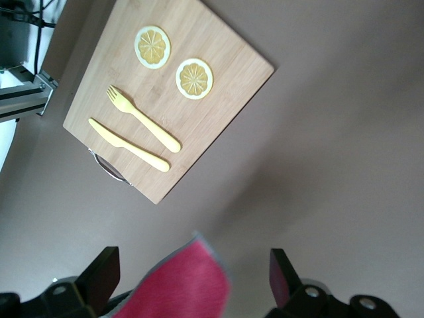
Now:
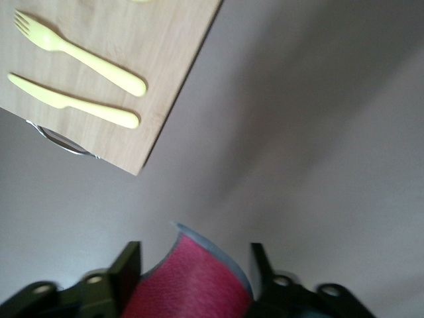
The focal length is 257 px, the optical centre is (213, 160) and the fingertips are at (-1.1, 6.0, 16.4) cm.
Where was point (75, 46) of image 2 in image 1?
[140, 113]
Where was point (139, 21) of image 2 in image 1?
[187, 109]
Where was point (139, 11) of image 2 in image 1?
[188, 103]
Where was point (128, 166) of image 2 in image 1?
[152, 196]
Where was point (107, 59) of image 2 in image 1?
[159, 125]
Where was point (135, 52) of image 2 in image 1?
[179, 125]
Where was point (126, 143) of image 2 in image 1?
[156, 180]
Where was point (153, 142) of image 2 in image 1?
[175, 184]
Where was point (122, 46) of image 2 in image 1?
[171, 119]
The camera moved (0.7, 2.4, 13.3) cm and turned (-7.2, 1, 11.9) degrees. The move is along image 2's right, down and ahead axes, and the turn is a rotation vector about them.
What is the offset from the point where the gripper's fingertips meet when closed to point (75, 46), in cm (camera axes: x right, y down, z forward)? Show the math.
In image 1: (140, 113)
Lens distortion: small
Without the rotation = (140, 113) rotated by (7.2, -1, -11.9) degrees = (121, 96)
Shift in y = 96 - 46 = 50 px
Pixels from centre = 96 - 160 = -64 px
Depth = (focal length * move down - pixels from centre * move ahead) / shift = (257 * 2.4 - (-64) * 13.3) / 50 = (616.8 - (-851.2)) / 50 = 1468 / 50 = 29.4 cm
Right of the camera ≈ -16.0 cm
Down from the camera ≈ -13.1 cm
From the fingertips = (right, down, depth) - fingertips = (-16.0, -13.1, 29.4) - (-1.1, 6.0, 16.4) = (-14.9, -19.1, 13.0) cm
If I closed now, would that point be between the fingertips? no
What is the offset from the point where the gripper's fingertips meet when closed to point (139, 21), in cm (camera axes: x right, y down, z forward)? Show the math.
In image 1: (187, 109)
Lens distortion: small
Without the rotation = (187, 109) rotated by (7.2, -1, -11.9) degrees = (168, 82)
Shift in y = 82 - 21 = 61 px
Pixels from centre = 82 - 160 = -78 px
Depth = (focal length * move down - pixels from centre * move ahead) / shift = (257 * 2.4 - (-78) * 13.3) / 61 = (616.8 - (-1037.4)) / 61 = 1654.2 / 61 = 27.1 cm
Right of the camera = (x - centre x) * depth / focal length = (139 - 213) * 27.1 / 257 = -7.8 cm
Down from the camera = (y - centre y) * depth / focal length = (21 - 160) * 27.1 / 257 = -14.7 cm
From the fingertips = (right, down, depth) - fingertips = (-7.8, -14.7, 27.1) - (-1.1, 6.0, 16.4) = (-6.7, -20.7, 10.7) cm
If I closed now, would that point be between the fingertips? no
